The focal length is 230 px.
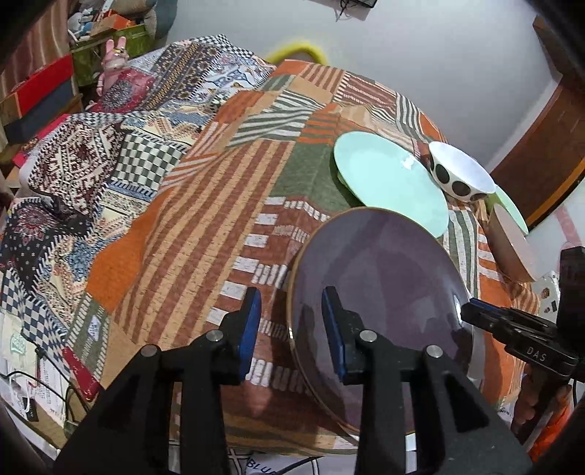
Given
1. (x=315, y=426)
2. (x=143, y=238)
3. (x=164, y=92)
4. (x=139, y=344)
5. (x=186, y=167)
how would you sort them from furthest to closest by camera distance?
(x=164, y=92) → (x=186, y=167) → (x=143, y=238) → (x=139, y=344) → (x=315, y=426)

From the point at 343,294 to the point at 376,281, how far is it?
0.04m

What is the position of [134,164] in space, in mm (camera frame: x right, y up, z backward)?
(-291, 131, -321)

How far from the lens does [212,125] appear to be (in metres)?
0.39

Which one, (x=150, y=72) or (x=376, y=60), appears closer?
(x=150, y=72)

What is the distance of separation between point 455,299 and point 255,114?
414mm

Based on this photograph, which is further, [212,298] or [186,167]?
[186,167]

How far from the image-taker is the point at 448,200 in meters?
0.29

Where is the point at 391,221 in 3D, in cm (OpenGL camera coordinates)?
(9.1, 1.4, -19.6)

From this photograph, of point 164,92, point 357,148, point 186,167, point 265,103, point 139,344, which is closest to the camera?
point 139,344

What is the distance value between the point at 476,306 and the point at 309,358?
16.3cm

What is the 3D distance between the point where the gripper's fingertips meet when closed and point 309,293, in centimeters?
1.5

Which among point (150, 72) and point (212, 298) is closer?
point (212, 298)

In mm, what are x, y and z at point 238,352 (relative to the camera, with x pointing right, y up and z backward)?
(-20, -41, -71)

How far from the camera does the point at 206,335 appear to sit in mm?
76

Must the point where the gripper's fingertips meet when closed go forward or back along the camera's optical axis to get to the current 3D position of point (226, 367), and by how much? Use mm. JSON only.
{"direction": "back", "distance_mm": 66}

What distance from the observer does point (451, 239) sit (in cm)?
23.8

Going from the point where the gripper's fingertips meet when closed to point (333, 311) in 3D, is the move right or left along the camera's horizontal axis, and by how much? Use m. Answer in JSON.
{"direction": "right", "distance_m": 0.018}

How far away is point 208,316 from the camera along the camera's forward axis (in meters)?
0.15

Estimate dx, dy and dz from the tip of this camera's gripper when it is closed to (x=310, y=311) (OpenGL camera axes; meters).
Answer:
(0.011, -0.012, -0.004)

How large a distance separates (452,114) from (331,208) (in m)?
1.93

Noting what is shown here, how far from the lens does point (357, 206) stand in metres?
0.23

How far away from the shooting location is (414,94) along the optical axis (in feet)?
4.02

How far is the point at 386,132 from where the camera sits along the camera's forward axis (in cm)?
35.3

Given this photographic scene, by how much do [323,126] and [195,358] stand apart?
0.31 metres

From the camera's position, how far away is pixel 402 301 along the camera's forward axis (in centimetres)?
17.1

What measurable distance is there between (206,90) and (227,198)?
20.51 inches
